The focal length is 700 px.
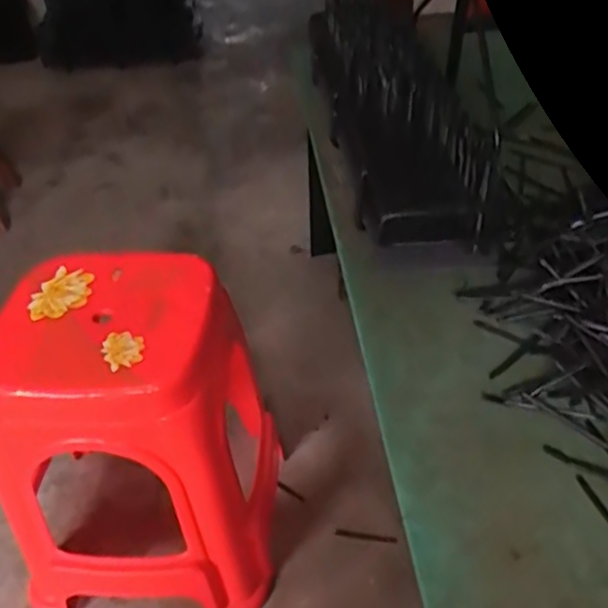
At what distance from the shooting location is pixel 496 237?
74.3cm

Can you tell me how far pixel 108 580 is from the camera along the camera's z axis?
1007 mm

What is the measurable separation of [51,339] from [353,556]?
1.912 ft

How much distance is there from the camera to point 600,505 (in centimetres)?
52.6

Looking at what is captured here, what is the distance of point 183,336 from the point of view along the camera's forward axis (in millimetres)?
857

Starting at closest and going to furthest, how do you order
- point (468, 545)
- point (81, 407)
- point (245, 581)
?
point (468, 545)
point (81, 407)
point (245, 581)

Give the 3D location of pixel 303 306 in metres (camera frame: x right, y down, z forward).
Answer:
(-0.002, 0.007, 1.542)

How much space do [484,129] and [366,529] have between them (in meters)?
0.679

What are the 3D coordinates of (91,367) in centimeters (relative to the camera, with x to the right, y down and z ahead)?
(-26.3, 7.9, 86.8)

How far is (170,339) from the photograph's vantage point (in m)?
0.863

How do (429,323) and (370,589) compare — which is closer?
(429,323)

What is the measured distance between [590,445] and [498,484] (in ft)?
0.287

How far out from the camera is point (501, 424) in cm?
58.9

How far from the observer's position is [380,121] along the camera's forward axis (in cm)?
81.4

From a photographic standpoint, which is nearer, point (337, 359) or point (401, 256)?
point (401, 256)

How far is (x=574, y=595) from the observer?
1.552 feet

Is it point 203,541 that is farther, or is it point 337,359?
point 337,359

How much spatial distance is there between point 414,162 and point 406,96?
0.096m

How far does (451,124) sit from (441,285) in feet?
0.611

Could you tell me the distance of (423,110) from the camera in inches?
32.07

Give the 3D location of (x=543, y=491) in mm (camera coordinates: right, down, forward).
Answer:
(187, 146, 540)

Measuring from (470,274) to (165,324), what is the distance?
38.5 centimetres

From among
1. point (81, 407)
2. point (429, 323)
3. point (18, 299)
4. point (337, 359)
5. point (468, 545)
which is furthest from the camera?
point (337, 359)
